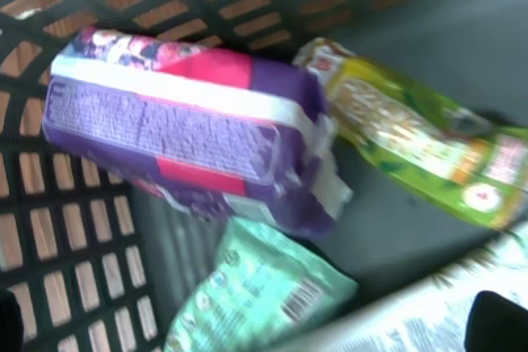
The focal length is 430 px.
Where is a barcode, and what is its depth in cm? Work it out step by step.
Pixel: (302, 301)
Endpoints: (289, 319), (315, 284)
Size in the image = √((315 - 289)² + (319 - 284)²) = 44 px
Actual size ≈ 2.6 cm
Depth = focal length × actual size / size in the image = 430 × 2.6 / 44 = 25.4 cm
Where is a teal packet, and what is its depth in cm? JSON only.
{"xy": [273, 290], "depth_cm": 25.7}
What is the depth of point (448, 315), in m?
0.22
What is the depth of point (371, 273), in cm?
26.3
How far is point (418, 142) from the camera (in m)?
0.21
